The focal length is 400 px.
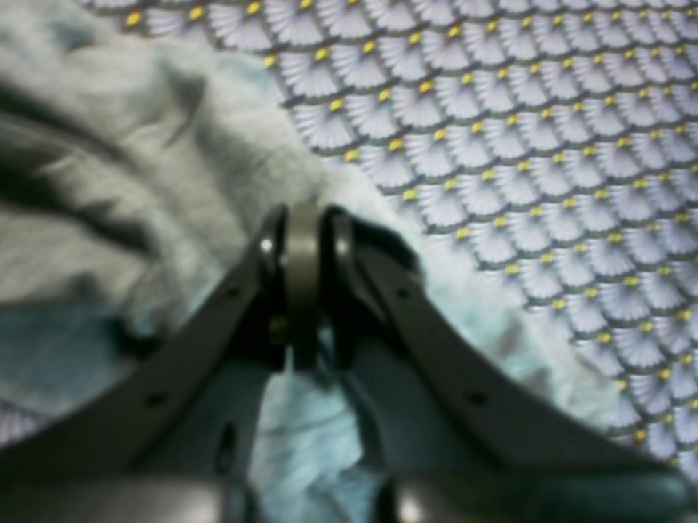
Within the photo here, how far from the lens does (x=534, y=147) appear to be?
0.819 feet

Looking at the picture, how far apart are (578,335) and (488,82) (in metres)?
0.160

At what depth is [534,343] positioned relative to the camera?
0.196 metres

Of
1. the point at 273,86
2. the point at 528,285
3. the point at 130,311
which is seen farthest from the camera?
the point at 528,285

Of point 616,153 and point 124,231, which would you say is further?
point 616,153

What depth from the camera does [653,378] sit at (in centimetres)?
26.1

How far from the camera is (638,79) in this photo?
11.09 inches

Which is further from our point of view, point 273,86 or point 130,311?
point 273,86

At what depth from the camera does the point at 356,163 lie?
0.206m

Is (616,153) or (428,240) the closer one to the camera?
(428,240)

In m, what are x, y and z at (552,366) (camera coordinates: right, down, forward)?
(0.095, 0.049, 0.194)

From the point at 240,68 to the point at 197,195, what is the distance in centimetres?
7.1

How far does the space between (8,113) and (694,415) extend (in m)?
0.398

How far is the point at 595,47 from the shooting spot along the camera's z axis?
27.1 centimetres

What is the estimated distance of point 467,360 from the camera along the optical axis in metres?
0.067

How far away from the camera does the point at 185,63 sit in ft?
0.492

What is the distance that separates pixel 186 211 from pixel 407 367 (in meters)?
0.112

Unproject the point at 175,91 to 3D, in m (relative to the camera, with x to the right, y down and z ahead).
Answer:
(-0.068, -0.066, 0.150)

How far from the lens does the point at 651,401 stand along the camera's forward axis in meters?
0.260

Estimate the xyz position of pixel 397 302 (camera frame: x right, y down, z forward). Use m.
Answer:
(0.010, 0.008, 0.082)

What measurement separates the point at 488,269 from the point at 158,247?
0.175 metres

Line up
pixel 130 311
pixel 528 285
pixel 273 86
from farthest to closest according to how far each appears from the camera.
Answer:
pixel 528 285
pixel 273 86
pixel 130 311

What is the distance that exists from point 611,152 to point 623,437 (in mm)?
178
